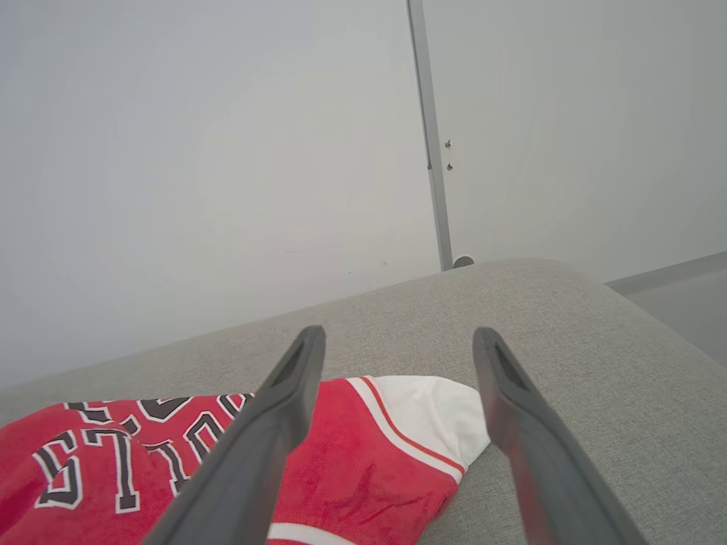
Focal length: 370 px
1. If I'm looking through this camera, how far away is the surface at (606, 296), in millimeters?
399 millimeters.
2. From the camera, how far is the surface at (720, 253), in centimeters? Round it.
86 centimeters.
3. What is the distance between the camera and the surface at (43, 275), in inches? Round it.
22 inches.
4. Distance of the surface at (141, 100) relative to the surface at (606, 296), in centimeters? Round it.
62 centimeters.
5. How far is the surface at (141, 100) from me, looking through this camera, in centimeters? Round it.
50 centimeters.
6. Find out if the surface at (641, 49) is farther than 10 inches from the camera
Yes.
